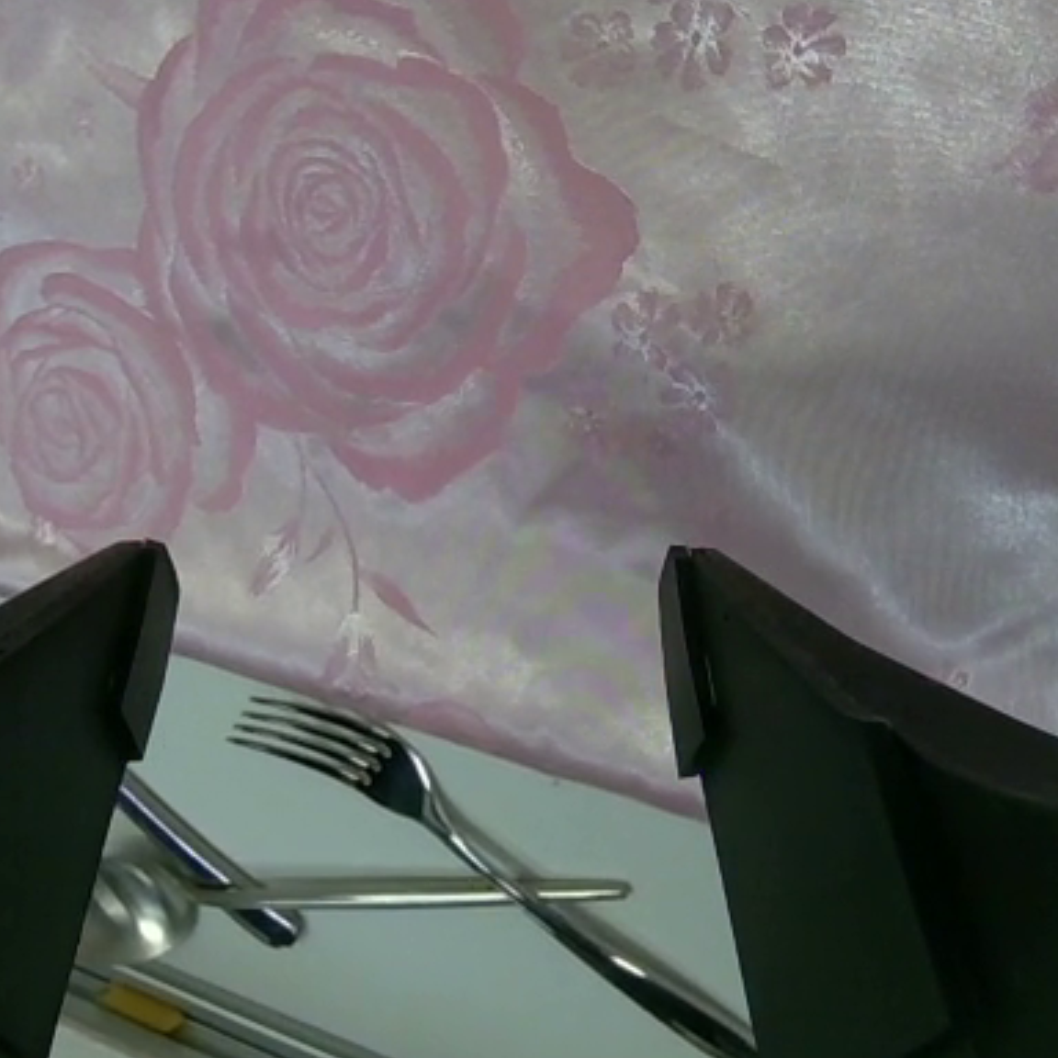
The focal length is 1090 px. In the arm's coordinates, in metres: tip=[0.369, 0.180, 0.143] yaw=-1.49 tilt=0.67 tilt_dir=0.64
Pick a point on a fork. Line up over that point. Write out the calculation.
Fork: at (334, 742)
Where the gripper would land: (633, 367)
Gap right in the picture ≈ -0.088 m
Gap up in the picture ≈ -0.129 m
Picture right, in the arm's axes = (cos(yaw), sin(yaw)) = (cos(-1.49), sin(-1.49)) = (0.081, -0.997)
Picture up, in the arm's axes = (-sin(yaw), cos(yaw)) = (0.997, 0.081)
Move = gap right × picture right + gap up × picture up = -0.088 × (0.081, -0.997) + (-0.129) × (0.997, 0.081) = (-0.136, 0.077) m
Goal = tip + move = (0.369, 0.180) + (-0.136, 0.077) = (0.233, 0.257) m
Distance to move = √((-0.136)² + 0.077²) = 0.156 m
Already lined up (within 0.02 m)? 0.156 ≥ 0.02, so no
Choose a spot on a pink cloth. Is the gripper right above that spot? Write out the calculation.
Pink cloth: at (425, 202)
Where the gripper would land: (633, 367)
Gap right in the picture ≈ -0.051 m
Gap up in the picture ≈ 0.036 m
Picture right, in the arm's axes = (cos(yaw), sin(yaw)) = (cos(-1.49), sin(-1.49)) = (0.081, -0.997)
Picture up, in the arm's axes = (-sin(yaw), cos(yaw)) = (0.997, 0.081)
Move = gap right × picture right + gap up × picture up = -0.051 × (0.081, -0.997) + 0.036 × (0.997, 0.081) = (0.032, 0.054) m
Goal = tip + move = (0.369, 0.180) + (0.032, 0.054) = (0.401, 0.234) m
Distance to move = √(0.032² + 0.054²) = 0.063 m
Lined up (within 0.02 m)? 0.063 ≥ 0.02, so no
